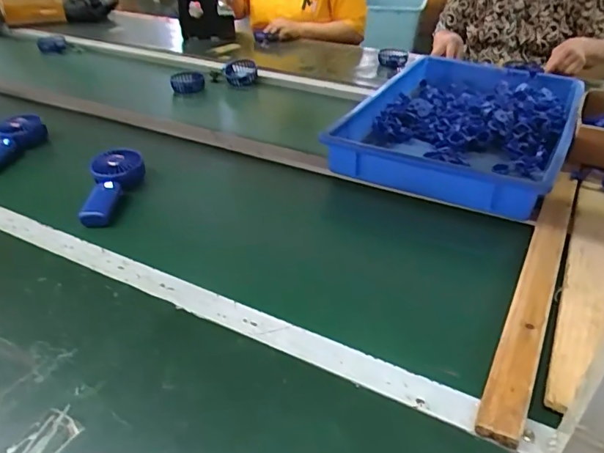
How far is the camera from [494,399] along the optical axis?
45.8 centimetres

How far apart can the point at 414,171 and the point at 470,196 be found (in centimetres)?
9.9

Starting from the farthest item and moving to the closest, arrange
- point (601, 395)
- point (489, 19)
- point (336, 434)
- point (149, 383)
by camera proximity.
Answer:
1. point (489, 19)
2. point (149, 383)
3. point (336, 434)
4. point (601, 395)

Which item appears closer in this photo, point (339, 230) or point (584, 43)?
point (339, 230)

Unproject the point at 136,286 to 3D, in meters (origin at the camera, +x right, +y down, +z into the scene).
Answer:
(-0.216, 0.079, 0.623)

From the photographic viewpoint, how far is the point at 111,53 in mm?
1638

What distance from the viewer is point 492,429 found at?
0.434m

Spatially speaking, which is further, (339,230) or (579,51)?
(579,51)

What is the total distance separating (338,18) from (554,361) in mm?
1610

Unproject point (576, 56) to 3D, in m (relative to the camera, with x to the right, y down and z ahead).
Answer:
(0.747, -0.464, 1.295)

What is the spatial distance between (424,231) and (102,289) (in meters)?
0.565

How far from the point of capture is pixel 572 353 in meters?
0.510

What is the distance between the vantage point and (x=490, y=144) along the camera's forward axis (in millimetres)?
918

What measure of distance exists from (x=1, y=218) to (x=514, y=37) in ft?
4.755

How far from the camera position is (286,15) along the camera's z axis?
1.819 meters

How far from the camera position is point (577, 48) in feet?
4.295

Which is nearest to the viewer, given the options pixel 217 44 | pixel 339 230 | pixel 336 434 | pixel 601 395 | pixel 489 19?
pixel 601 395

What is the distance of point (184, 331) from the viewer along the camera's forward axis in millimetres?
554

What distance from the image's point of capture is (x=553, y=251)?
2.137ft

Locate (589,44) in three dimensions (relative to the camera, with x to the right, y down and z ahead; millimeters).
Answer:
(814, -515, 1347)

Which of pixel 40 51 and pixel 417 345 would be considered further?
pixel 40 51

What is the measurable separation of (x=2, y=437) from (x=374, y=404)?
1.169 ft

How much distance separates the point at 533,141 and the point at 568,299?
428mm
